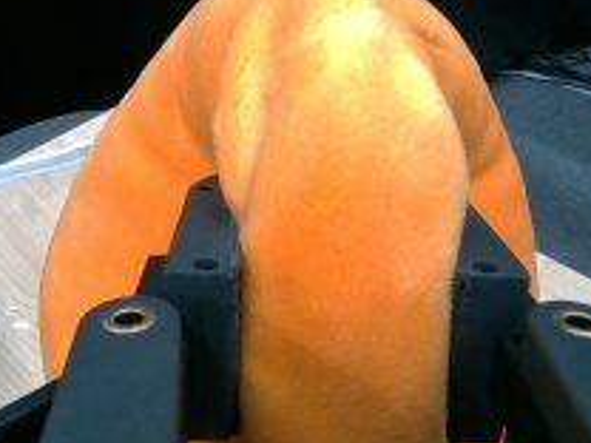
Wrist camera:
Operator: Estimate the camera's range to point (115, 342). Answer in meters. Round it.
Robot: The range from the camera to point (115, 342) is 0.07 m.
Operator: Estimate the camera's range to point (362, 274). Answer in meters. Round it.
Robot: The range from the camera to point (362, 274) is 0.07 m.
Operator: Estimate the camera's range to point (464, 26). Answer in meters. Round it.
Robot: The range from the camera to point (464, 26) is 1.53 m.
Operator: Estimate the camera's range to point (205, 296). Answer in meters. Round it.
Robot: The range from the camera to point (205, 296) is 0.08 m.
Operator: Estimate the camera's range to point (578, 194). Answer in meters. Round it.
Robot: The range from the camera to point (578, 194) is 1.54 m.
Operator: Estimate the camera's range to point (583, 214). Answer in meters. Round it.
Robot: The range from the camera to point (583, 214) is 1.49 m.
